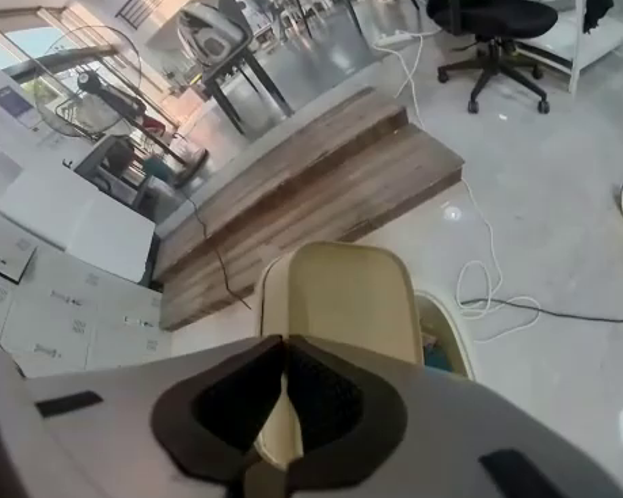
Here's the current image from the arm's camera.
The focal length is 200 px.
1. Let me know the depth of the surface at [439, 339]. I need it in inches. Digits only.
18.7
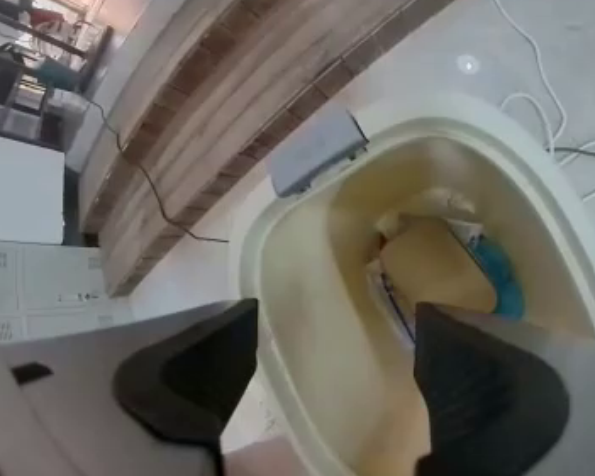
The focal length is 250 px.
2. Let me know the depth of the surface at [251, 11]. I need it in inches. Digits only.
21.7
